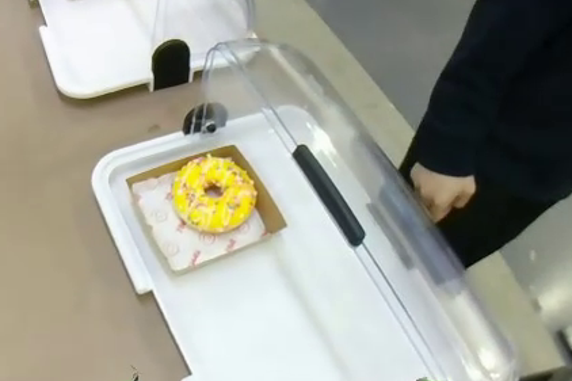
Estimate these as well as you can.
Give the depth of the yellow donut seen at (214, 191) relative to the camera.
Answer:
About 0.560m.
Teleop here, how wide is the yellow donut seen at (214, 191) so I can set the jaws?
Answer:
About 0.093m.
